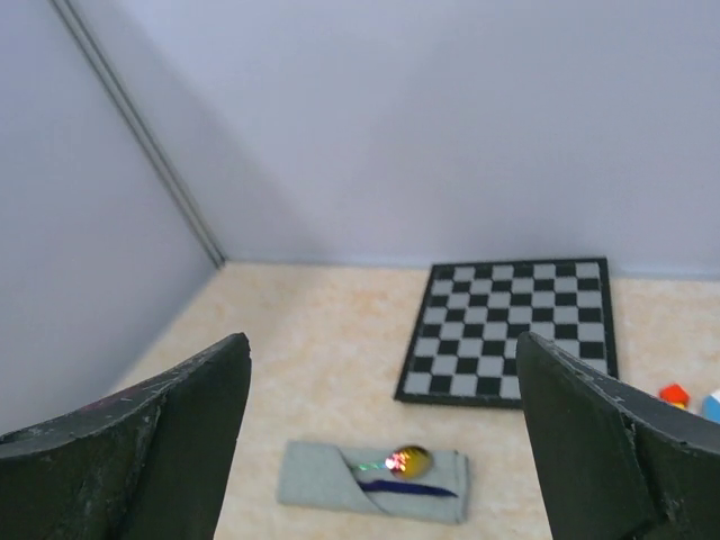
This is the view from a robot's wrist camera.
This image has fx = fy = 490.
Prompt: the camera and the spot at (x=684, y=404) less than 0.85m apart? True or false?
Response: true

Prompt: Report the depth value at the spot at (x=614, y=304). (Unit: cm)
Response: 75.7cm

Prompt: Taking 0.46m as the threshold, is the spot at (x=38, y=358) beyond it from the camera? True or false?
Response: true

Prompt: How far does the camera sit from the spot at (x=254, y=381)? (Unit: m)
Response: 0.877m

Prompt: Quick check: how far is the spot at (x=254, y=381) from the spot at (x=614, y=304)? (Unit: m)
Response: 0.627m

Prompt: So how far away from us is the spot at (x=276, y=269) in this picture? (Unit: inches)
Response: 45.1in

